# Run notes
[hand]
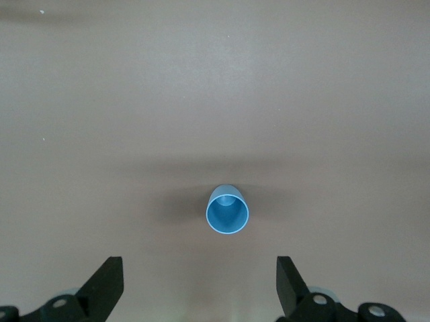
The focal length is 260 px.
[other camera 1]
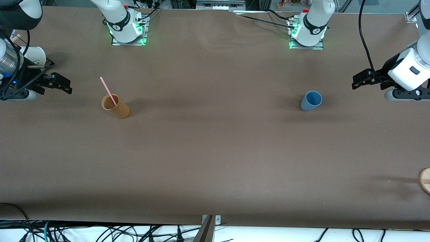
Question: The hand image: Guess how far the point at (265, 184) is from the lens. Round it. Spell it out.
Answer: Fifty-seven centimetres

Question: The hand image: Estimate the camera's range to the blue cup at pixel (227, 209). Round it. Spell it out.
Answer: Fifty-seven centimetres

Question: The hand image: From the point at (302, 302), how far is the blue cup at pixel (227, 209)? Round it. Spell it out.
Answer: Forty-seven centimetres

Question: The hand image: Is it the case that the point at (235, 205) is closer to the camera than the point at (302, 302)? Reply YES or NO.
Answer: NO

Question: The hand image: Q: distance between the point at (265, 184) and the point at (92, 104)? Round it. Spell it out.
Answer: Forty centimetres

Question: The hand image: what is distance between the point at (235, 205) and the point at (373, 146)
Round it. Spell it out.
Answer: Thirty-two centimetres

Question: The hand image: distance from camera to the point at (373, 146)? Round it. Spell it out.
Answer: Fifty-five centimetres

